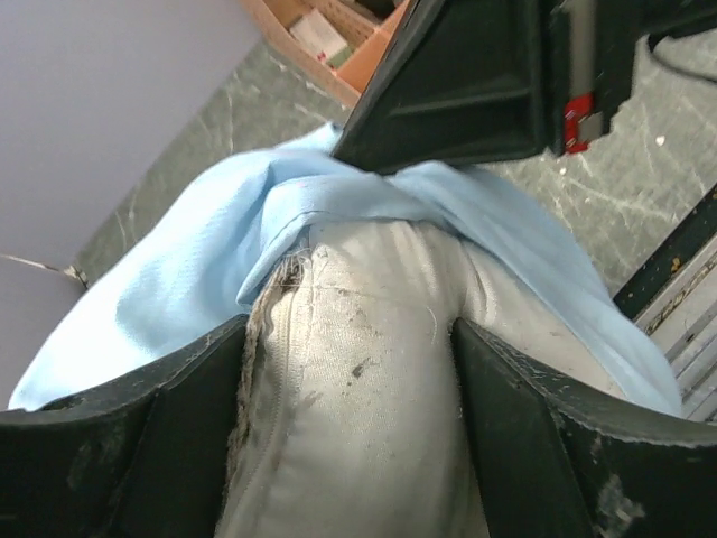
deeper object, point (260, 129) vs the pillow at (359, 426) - point (260, 129)
